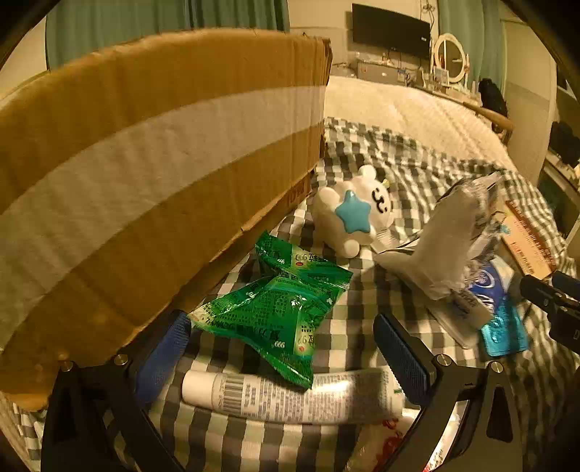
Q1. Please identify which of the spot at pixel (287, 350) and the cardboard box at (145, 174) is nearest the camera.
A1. cardboard box at (145, 174)

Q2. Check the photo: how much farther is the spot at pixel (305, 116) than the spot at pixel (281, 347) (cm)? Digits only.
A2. 2.9

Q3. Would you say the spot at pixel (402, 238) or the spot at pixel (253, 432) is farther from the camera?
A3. spot at pixel (402, 238)

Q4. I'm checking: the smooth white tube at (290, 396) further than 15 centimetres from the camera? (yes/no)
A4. no

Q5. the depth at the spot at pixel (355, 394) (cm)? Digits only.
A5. 8.8

